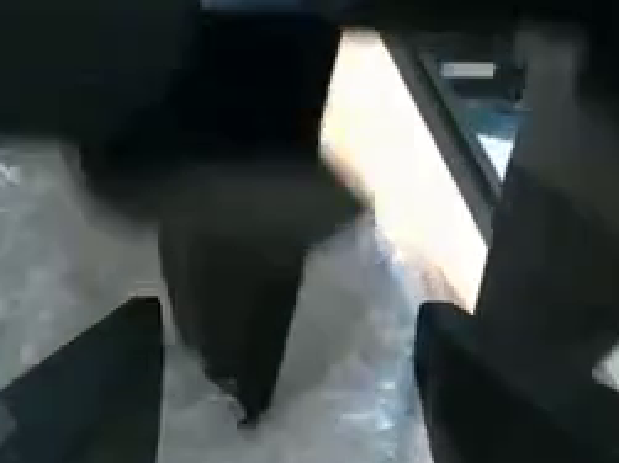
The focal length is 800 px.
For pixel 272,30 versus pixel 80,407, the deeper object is pixel 272,30.
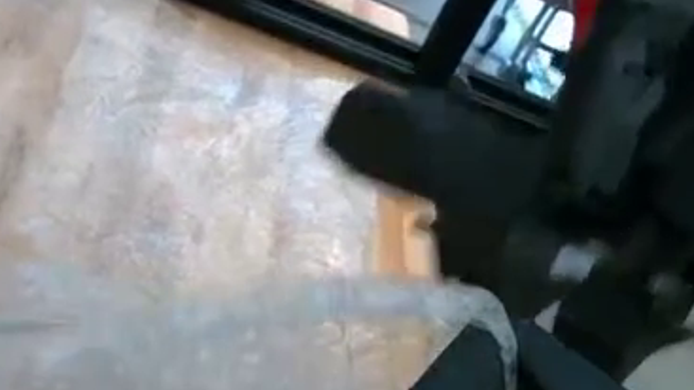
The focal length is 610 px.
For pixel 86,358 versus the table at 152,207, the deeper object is the table at 152,207.
